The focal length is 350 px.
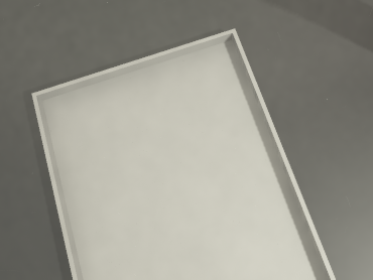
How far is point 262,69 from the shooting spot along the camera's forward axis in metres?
0.38

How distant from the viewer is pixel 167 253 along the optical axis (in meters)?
0.33

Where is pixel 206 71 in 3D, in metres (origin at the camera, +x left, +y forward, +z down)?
(-0.022, 0.382, -0.075)

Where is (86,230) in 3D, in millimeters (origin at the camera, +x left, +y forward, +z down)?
(99, 345, 90)

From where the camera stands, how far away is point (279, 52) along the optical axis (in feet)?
1.26

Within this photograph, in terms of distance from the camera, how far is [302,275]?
0.31 meters

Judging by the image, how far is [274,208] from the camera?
331mm

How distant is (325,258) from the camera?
301 mm

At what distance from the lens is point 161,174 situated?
35.3 centimetres

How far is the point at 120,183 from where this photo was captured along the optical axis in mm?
355

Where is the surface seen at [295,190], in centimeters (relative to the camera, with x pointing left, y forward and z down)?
(-10.4, 32.1, 4.9)

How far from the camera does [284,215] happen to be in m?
0.33
